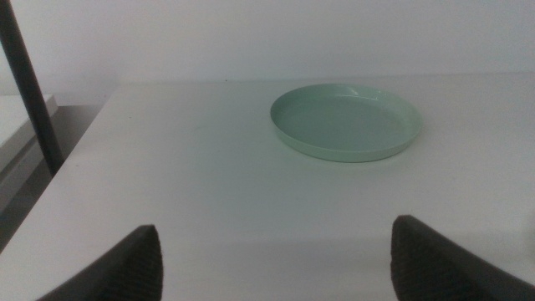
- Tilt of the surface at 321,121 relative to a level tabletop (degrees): 1
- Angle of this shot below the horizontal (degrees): 32
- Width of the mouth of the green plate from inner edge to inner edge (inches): 7.3
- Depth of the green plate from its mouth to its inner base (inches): 0.6
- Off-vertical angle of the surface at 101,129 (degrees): 90
